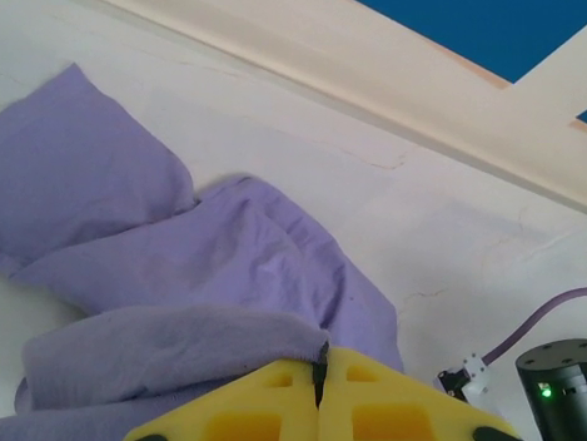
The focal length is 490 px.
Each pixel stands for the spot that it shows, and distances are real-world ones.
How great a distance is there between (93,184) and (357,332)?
28.1 cm

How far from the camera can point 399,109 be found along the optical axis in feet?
2.226

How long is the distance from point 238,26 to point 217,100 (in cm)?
10.0

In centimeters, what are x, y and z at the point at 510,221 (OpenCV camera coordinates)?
(31.7, 0.1, 70.8)

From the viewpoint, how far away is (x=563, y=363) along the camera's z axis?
309mm

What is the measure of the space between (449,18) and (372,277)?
310 millimetres

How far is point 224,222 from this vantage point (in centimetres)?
47.6

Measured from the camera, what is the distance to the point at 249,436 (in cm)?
7.4

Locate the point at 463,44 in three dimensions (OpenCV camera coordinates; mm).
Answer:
(207, -214, 579)

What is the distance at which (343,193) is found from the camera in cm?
57.4

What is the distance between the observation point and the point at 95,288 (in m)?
0.386

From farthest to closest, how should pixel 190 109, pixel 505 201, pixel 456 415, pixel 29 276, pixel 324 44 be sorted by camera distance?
pixel 505 201 → pixel 324 44 → pixel 190 109 → pixel 29 276 → pixel 456 415

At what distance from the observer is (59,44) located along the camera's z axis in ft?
1.589

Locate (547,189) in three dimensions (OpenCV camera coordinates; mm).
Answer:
(428, -52, 809)

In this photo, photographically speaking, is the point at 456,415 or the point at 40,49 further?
the point at 40,49

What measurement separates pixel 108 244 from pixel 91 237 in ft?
0.069

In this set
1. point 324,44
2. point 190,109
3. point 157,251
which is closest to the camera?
point 157,251

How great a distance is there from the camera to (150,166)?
47.0cm

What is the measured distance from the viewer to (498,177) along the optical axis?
2.482 ft

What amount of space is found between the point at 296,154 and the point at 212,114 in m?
0.105

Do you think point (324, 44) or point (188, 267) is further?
point (324, 44)

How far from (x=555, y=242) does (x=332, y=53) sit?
448 mm
